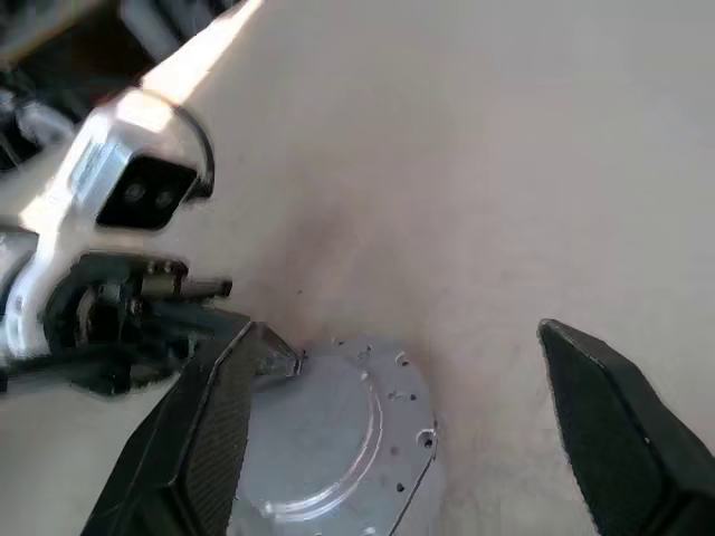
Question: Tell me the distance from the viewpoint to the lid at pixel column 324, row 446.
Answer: 166 millimetres

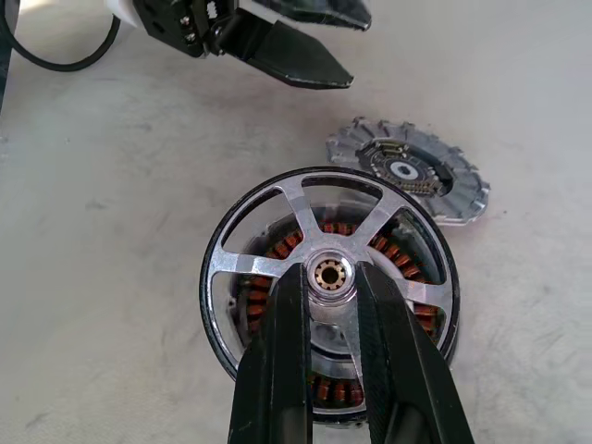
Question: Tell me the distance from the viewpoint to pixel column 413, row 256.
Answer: 126 millimetres

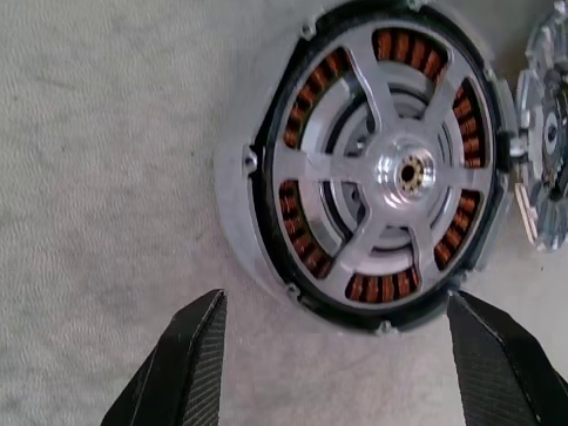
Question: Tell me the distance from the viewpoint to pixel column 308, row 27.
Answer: 123 millimetres

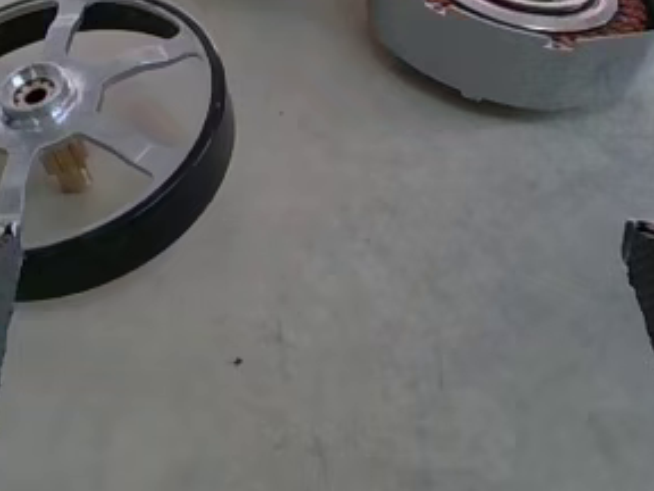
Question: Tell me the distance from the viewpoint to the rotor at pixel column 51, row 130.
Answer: 206 millimetres

